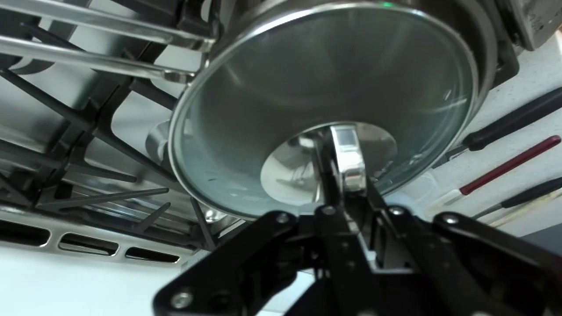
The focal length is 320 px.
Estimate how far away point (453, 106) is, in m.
0.19
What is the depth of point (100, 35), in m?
0.27
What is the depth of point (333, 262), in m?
0.09
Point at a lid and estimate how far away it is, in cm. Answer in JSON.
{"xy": [334, 62], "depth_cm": 14.6}
